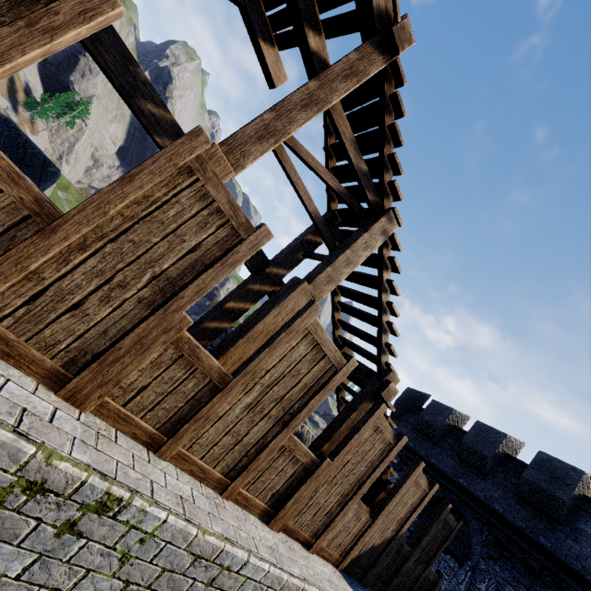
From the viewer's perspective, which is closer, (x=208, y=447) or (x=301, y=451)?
(x=208, y=447)

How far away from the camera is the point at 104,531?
2.14 meters

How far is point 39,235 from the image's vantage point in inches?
80.2

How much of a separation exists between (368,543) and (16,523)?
5.25 m

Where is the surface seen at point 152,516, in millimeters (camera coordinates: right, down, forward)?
(-1110, 1721, 2299)

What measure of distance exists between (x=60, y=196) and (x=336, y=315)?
232 ft

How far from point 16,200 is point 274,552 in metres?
4.17

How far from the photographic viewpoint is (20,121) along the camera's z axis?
51.4m

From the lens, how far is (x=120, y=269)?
2.37 meters

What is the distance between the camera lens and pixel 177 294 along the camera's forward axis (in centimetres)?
258

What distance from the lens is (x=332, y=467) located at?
13.4 ft

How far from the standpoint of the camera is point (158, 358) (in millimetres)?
2686

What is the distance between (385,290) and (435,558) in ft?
20.5

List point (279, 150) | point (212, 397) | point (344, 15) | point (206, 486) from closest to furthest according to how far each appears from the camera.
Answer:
1. point (212, 397)
2. point (206, 486)
3. point (279, 150)
4. point (344, 15)

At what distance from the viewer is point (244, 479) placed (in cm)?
343

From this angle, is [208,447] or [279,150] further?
[279,150]

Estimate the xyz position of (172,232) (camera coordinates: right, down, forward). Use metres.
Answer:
(-1.04, -0.53, 2.48)

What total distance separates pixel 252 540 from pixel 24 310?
3106 mm

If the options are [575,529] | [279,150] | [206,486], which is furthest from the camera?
[575,529]

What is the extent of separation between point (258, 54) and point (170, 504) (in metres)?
7.08

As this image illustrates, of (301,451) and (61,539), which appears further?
(301,451)

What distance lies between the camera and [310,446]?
5.12 m

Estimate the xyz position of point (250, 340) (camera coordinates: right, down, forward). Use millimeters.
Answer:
(-589, 589, 3887)
